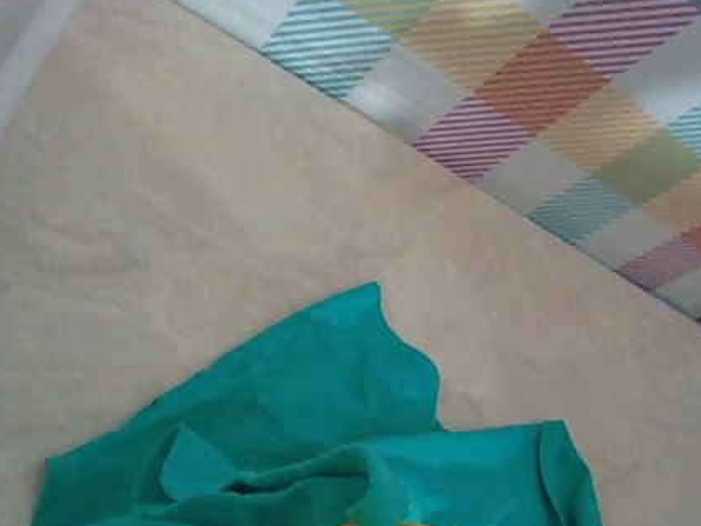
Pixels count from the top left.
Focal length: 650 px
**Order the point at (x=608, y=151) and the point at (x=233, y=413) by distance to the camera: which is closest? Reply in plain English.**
The point at (x=233, y=413), it seems.

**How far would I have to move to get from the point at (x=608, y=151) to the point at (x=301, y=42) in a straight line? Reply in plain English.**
They're about 32.5 centimeters apart.

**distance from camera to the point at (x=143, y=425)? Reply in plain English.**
Somewhere near 36.0 centimeters.

